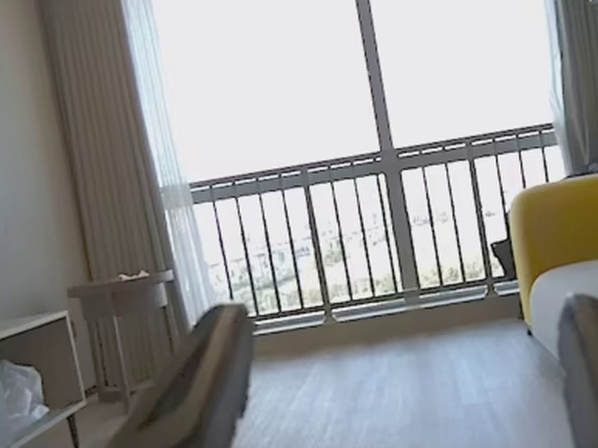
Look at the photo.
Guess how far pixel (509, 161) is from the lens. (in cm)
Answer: Approximately 359.9 cm.
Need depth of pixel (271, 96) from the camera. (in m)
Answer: Around 3.765 m.
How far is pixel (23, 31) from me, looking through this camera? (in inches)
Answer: It's 139.5 in away.
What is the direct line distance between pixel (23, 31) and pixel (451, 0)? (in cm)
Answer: It comes to 195.8 cm.
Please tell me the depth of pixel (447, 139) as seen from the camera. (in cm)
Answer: About 363.4 cm from the camera.
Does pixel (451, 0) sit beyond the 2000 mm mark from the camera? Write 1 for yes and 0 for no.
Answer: 1
